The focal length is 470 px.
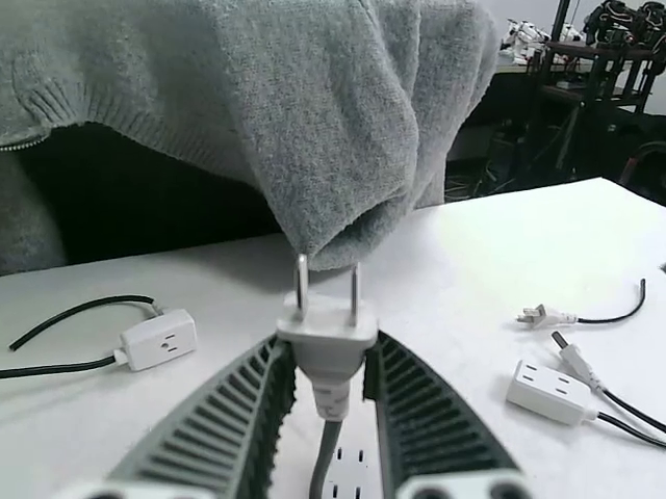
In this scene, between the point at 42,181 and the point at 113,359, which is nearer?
the point at 113,359

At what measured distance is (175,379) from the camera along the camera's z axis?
335mm

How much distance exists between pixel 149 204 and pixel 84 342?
0.181m

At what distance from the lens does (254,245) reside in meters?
0.504

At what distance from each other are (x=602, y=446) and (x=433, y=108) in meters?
0.304

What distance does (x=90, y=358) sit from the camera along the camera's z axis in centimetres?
35.2

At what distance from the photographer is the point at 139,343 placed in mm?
330

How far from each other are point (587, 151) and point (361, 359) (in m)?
2.283

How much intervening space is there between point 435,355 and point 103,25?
350mm

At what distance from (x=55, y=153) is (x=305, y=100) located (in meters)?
0.250

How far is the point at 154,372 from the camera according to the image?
13.41 inches

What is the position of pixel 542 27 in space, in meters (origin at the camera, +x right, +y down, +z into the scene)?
(1.140, -1.214, 2.569)

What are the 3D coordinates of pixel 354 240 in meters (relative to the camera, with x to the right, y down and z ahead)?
(0.020, -0.009, 0.441)

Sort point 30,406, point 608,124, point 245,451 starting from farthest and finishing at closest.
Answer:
point 608,124 > point 30,406 > point 245,451

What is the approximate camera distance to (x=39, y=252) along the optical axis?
466 mm

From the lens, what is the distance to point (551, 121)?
223.6cm

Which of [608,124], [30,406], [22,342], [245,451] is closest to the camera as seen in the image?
[245,451]

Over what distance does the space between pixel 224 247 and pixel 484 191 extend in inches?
94.01

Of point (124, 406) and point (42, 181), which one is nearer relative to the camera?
point (124, 406)

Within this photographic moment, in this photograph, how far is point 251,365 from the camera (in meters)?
0.112

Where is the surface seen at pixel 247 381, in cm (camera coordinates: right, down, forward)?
(-1.9, 2.9, 10.5)

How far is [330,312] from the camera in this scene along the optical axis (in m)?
0.120

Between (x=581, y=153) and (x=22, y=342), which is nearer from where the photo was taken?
(x=22, y=342)
